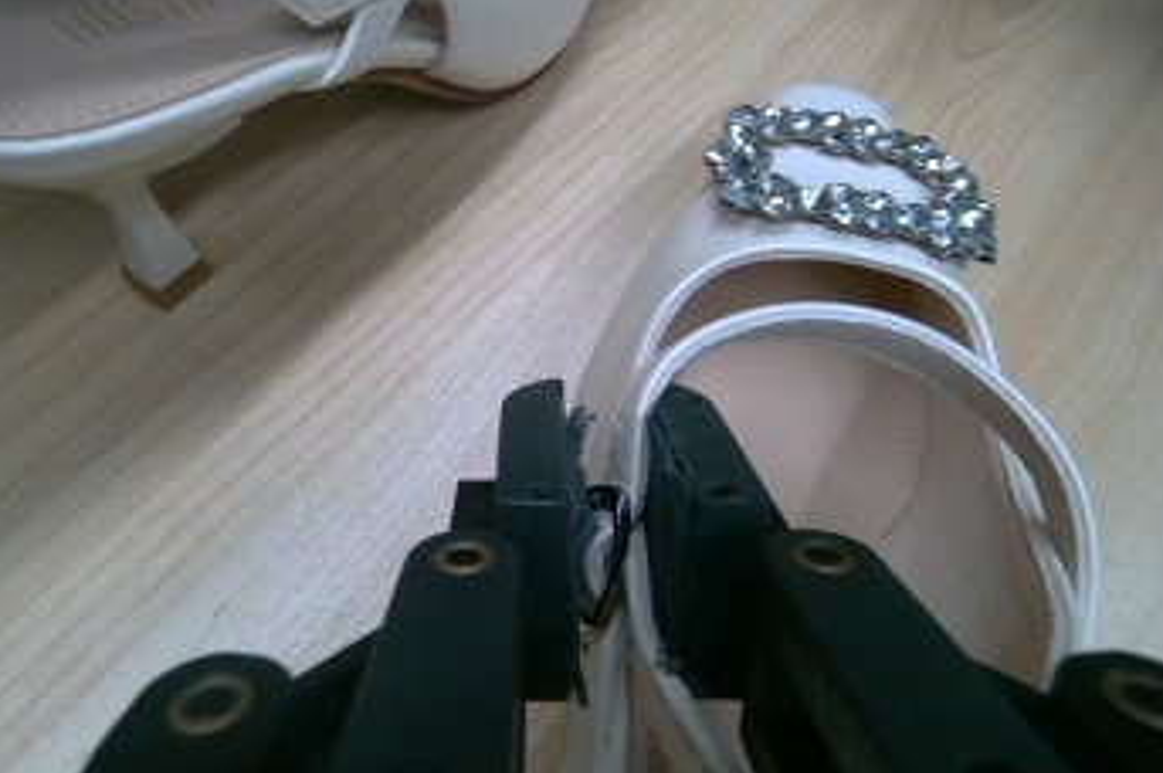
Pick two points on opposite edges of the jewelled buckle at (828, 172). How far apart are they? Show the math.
True span ≈ 5.3 cm
Opposite edges: (714, 149), (990, 206)
Span in the image = sqrt((990 - 714)^2 + (206 - 149)^2) = 282 px
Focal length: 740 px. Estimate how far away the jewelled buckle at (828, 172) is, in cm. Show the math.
Depth = focal length * true span / span in the image = 740 * 5.3 / 282 = 13.9 cm
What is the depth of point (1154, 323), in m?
0.19
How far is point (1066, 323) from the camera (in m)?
0.19
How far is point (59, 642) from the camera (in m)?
0.14
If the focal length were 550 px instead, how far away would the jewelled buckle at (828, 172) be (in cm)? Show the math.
Depth = focal length * true span / span in the image = 550 * 5.3 / 282 = 10.3 cm
